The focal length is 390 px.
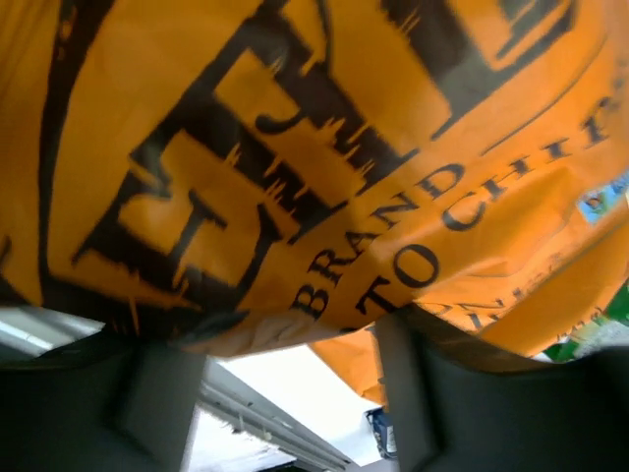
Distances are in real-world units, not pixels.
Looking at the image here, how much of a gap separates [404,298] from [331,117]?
5.6 centimetres

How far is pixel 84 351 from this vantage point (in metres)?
0.07

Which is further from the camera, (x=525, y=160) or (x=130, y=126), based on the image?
(x=525, y=160)

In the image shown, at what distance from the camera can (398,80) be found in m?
0.08

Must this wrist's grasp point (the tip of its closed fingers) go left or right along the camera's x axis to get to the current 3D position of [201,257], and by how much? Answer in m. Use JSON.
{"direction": "left", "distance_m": 0.017}

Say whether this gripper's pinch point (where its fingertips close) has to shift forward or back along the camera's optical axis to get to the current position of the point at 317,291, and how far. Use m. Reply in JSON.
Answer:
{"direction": "back", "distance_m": 0.050}

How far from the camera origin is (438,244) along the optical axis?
0.340ft

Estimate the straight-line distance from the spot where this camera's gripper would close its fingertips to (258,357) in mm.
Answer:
115

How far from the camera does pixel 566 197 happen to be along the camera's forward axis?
4.85 inches

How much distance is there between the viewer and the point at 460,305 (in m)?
0.14

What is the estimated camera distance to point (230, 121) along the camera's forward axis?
0.07 m

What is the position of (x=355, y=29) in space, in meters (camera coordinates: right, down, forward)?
(0.009, -0.038, 0.070)

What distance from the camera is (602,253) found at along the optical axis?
0.571 feet

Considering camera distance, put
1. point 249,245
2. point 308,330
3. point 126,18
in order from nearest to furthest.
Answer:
point 126,18 → point 249,245 → point 308,330

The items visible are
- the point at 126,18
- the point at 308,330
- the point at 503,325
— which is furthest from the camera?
the point at 503,325

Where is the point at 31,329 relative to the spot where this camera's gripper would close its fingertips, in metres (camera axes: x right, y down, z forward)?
(-0.118, 0.023, 0.021)

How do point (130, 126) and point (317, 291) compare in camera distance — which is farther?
point (317, 291)

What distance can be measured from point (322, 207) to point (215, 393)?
266mm

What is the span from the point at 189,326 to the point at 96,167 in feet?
0.14

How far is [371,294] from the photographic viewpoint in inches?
4.13

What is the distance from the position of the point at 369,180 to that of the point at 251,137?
2.8 cm

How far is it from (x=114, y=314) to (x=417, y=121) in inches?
3.16

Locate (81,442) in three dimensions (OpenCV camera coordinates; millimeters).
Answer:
(-38, 34, 65)

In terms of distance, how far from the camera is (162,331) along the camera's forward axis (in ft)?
0.29

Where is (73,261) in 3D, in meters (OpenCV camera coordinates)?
(-0.049, 0.004, 0.080)
